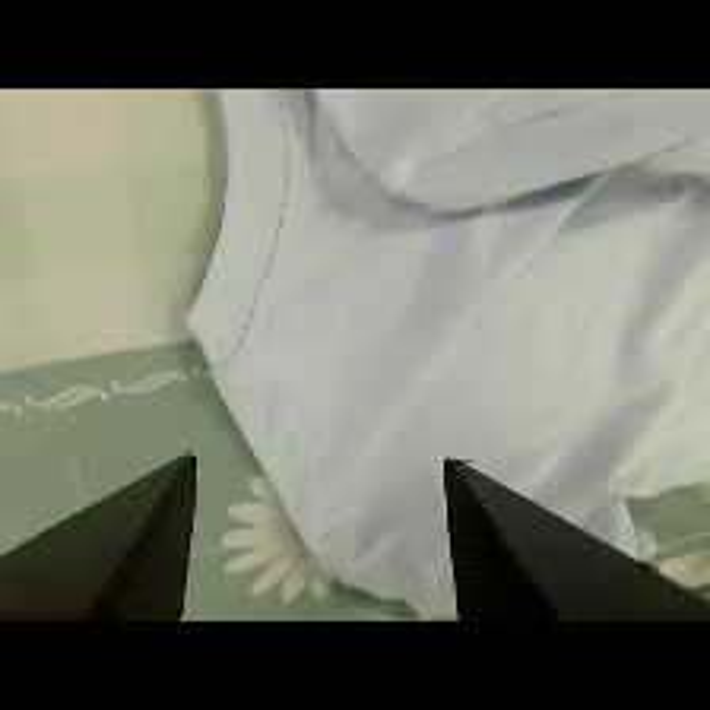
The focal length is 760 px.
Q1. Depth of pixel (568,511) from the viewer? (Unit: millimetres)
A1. Its depth is about 490 millimetres.

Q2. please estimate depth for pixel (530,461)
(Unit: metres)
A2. Its depth is about 0.451 metres.

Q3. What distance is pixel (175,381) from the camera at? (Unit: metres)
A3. I'd estimate 0.331 metres.

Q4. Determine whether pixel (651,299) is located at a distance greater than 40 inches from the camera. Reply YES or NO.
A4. NO

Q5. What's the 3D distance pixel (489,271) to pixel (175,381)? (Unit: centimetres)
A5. Straight line: 15.6 centimetres.

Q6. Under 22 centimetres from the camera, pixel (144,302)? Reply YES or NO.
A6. NO

